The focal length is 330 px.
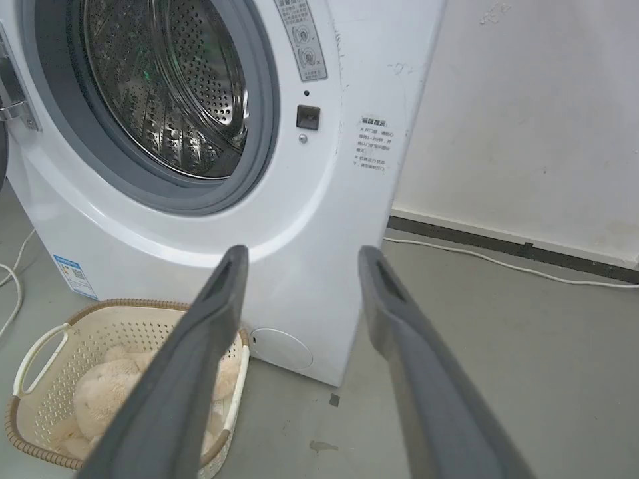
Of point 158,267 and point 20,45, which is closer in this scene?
point 20,45

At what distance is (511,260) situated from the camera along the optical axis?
913mm

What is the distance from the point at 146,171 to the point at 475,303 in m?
0.76

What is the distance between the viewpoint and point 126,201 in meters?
0.47

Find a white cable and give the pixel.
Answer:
[18, 295]

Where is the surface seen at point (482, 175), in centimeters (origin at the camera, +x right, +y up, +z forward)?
(40.4, 15.9, 83.6)

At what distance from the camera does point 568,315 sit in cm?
78.8

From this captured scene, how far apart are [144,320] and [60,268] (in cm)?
25.8

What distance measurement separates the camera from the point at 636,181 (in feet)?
2.45

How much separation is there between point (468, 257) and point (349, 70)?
784 millimetres

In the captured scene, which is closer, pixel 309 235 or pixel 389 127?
pixel 389 127

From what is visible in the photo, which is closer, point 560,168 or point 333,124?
point 333,124

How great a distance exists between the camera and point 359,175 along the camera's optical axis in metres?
0.32

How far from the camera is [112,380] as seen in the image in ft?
1.45

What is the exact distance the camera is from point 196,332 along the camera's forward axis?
7.7 centimetres

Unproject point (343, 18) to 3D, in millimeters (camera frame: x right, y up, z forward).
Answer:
(18, 168, 244)

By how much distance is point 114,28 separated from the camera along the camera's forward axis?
440 millimetres

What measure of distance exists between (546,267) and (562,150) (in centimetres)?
31.7
